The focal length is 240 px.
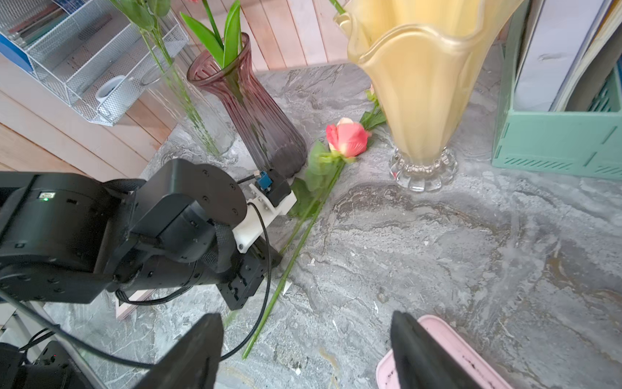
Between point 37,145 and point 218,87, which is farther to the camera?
point 37,145

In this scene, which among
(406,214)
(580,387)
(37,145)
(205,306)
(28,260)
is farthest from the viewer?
(37,145)

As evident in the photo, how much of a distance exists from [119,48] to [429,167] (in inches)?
29.42

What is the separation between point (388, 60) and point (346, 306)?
0.877ft

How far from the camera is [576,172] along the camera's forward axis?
293 mm

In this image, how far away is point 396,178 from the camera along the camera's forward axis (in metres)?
0.383

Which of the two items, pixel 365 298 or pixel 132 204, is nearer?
pixel 132 204

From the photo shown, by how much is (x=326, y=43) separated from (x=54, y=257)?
647mm

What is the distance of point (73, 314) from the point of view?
501mm

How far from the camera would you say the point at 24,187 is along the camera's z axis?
160 mm

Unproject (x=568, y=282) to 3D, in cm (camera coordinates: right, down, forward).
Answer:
(26.2, 8.3, 25.5)

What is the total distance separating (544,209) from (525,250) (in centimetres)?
5.6

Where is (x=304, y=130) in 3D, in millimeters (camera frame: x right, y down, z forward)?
(-14, -130, 523)

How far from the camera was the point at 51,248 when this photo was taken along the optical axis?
0.486ft

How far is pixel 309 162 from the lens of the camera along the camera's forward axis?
17.00 inches

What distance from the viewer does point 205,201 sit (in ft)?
0.604

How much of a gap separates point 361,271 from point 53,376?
1.643ft

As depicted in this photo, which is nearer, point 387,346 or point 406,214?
point 387,346

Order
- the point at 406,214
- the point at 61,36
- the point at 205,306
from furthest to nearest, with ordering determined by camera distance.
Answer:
the point at 61,36, the point at 205,306, the point at 406,214

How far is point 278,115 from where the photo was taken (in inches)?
14.99

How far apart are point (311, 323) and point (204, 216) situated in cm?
21.6

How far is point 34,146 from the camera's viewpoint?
545 millimetres

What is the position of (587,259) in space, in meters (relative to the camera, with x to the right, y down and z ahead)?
(0.286, 0.062, 0.258)
